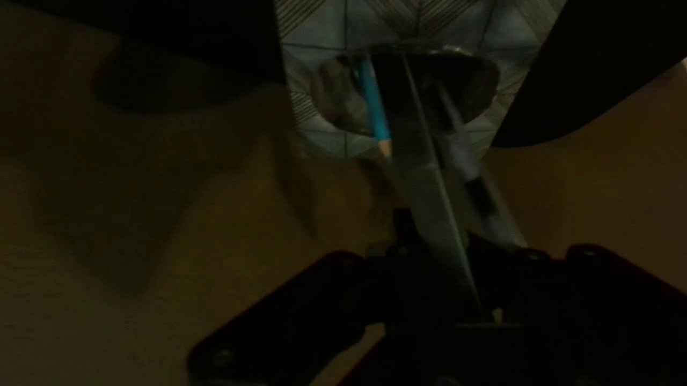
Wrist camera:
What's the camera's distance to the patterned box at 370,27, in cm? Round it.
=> around 15 cm
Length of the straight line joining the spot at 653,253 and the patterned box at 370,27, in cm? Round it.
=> around 48 cm
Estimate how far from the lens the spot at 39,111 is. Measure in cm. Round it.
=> around 27 cm
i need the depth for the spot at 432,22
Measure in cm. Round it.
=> around 15 cm
